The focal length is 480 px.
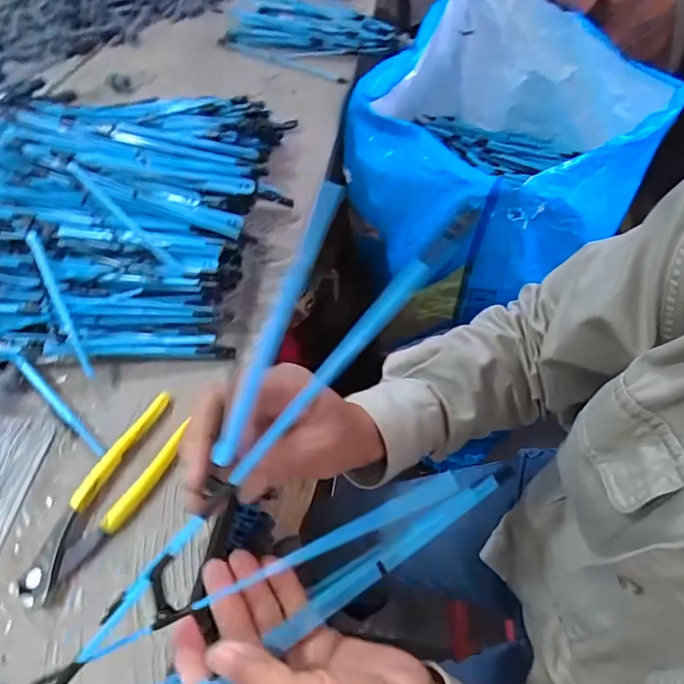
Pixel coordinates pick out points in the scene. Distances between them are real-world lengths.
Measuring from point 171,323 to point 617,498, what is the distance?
1.216ft

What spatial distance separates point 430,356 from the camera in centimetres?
35.5

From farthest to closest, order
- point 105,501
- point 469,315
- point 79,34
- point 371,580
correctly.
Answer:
point 79,34 → point 469,315 → point 105,501 → point 371,580

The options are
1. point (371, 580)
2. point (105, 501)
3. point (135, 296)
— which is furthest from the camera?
point (135, 296)

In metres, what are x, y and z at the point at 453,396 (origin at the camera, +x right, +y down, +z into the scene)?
(0.080, 0.039, 0.342)

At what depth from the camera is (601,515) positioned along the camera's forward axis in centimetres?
28.3

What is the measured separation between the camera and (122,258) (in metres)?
0.439

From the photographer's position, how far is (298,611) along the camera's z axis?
0.866 ft

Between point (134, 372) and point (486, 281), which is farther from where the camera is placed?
point (486, 281)

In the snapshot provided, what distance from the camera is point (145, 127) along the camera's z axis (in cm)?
49.7

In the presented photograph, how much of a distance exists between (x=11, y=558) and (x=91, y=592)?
69 mm

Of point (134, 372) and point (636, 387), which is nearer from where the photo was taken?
point (636, 387)

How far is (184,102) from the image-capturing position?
0.514 m

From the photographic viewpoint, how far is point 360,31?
69.0 cm

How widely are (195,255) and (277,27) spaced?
49.2 centimetres

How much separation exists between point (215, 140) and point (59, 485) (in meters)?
0.358

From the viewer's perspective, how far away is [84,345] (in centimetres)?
43.0

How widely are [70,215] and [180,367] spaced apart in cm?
17.1

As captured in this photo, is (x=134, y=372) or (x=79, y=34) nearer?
(x=134, y=372)

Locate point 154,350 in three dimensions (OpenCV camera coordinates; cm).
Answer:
(-16.7, 0.7, 43.1)

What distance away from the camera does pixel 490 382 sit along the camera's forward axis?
347mm

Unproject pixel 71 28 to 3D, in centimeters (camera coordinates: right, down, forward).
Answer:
(-42.8, -49.7, 77.4)

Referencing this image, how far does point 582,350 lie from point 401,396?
119 millimetres
